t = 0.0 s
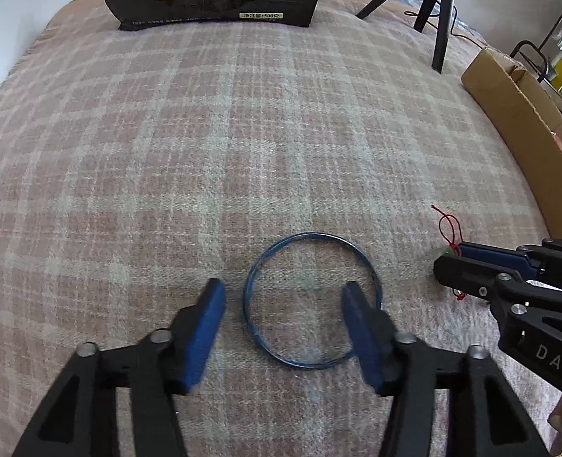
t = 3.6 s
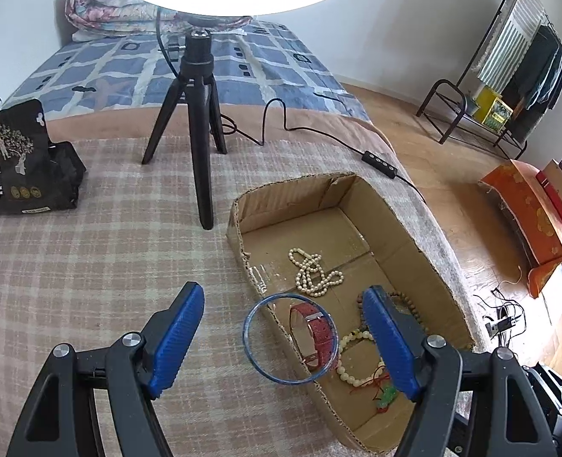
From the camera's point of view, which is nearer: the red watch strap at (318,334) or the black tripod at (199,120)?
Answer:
It looks like the red watch strap is nearer.
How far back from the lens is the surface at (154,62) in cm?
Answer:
Estimated at 52.7 cm.
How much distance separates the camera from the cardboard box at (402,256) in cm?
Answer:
The cardboard box at (402,256) sits about 28.0 cm away.
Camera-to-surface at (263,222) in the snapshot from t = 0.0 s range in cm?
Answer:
13.6 cm or so.
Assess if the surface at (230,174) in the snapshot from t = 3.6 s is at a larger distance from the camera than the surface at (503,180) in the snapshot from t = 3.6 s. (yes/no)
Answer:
No
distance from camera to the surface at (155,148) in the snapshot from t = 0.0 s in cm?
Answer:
Roughly 14.3 cm.
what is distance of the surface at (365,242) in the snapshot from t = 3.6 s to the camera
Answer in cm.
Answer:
Looks like 31.9 cm.
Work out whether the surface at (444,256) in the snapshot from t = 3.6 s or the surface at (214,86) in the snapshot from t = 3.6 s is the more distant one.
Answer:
The more distant is the surface at (444,256) in the snapshot from t = 3.6 s.
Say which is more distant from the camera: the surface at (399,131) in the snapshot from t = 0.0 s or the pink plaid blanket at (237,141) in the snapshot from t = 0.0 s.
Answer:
The surface at (399,131) in the snapshot from t = 0.0 s, I'd say.
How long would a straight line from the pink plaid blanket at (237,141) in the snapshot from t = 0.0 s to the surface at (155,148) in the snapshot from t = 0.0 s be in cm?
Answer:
Somewhere around 5.2 cm.
